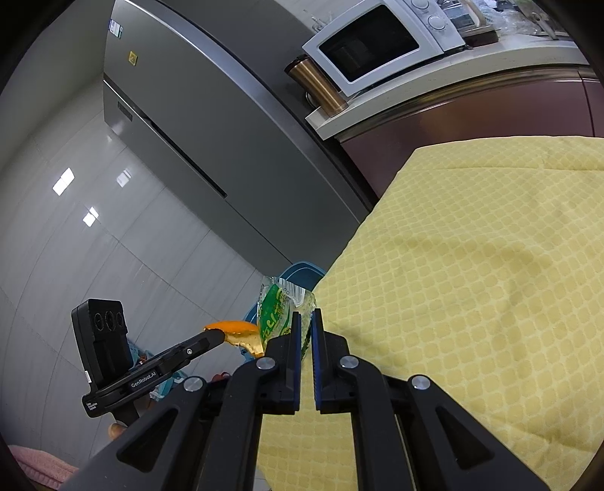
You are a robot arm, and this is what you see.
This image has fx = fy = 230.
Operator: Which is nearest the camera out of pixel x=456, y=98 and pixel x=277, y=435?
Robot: pixel x=277, y=435
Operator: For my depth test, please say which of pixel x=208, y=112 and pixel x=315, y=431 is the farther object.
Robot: pixel x=208, y=112
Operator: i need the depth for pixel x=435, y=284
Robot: around 161 mm
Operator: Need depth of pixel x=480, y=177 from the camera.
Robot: around 182 mm
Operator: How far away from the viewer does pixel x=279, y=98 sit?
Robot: around 522 mm
